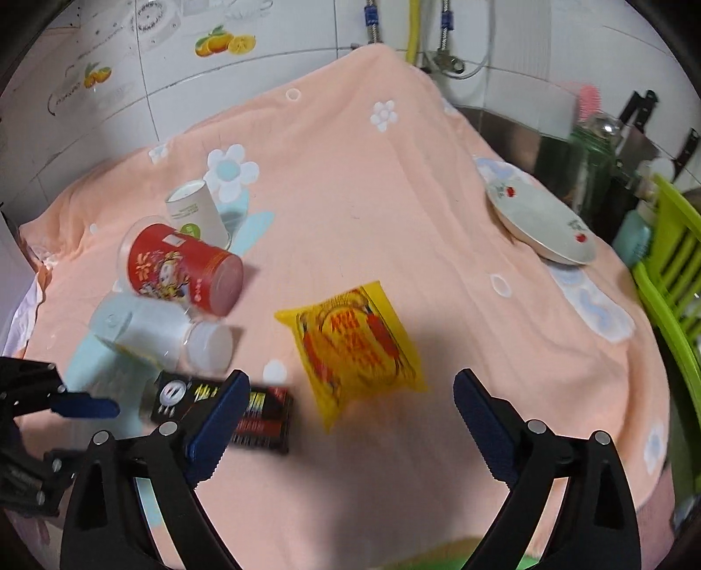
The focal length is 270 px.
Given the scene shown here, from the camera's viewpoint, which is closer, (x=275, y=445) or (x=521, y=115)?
(x=275, y=445)

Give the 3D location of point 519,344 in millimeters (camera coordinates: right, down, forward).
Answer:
(141, 38, 190)

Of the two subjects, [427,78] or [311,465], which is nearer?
[311,465]

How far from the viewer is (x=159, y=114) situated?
0.29 metres

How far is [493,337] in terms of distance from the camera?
198 millimetres

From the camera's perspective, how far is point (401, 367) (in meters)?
0.16

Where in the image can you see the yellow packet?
(355,346)

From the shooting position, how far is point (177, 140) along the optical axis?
321 millimetres

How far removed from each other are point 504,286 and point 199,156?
462 mm

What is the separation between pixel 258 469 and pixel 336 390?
0.259 ft

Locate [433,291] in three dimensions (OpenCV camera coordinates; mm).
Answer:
(76, -6, 234)

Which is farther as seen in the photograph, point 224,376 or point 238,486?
point 224,376

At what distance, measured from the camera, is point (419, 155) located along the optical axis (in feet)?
0.97

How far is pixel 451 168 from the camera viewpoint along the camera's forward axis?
0.995ft

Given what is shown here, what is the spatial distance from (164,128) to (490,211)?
1.746ft

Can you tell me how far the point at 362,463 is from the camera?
0.486 feet

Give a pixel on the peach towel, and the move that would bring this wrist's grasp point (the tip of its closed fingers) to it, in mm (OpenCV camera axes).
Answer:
(394, 210), offset (52, -140, 175)

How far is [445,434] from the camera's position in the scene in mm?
154

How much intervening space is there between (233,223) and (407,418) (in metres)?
0.32
